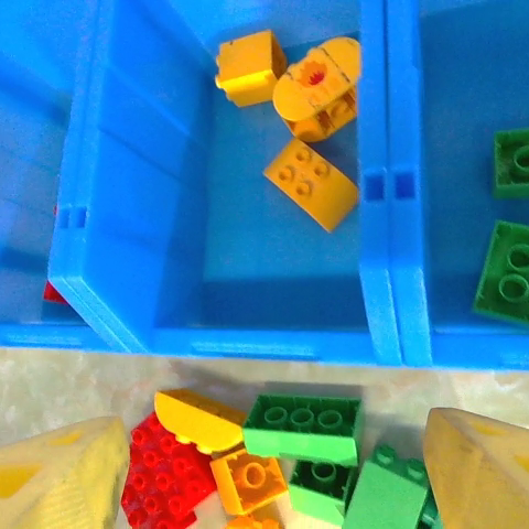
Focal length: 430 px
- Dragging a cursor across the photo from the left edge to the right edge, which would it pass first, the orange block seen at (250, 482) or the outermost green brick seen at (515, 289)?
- The orange block.
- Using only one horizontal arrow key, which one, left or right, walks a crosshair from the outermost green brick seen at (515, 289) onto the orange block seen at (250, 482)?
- Left.
